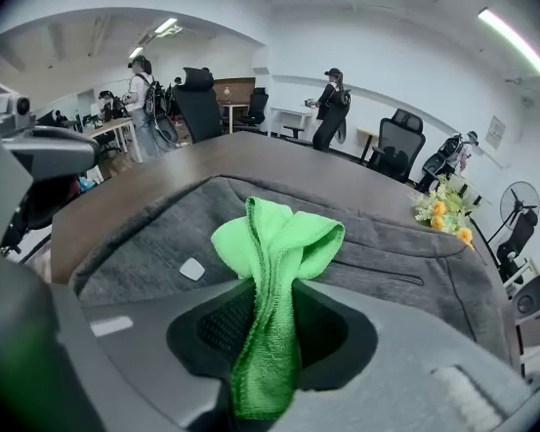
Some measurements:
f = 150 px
The spot at pixel 171,249 from the green cloth at 272,247, distance (centimeters)? No need to be exact. Leave out the unit. 12
The spot at pixel 378,190 from the spot at pixel 189,109, distance (centimeters)? No need to be exact. Leave out the unit. 122
The spot at pixel 366,186 from the spot at pixel 262,342, distance (centimeters)? No need to be exact. Leave out the unit. 44
The spot at pixel 364,117 from the spot at pixel 360,257, distance (centimeters)? No need to be exact. Leave out the unit. 331
Which object has the greater depth, the green cloth at 272,247 or the spot at pixel 171,249? spot at pixel 171,249
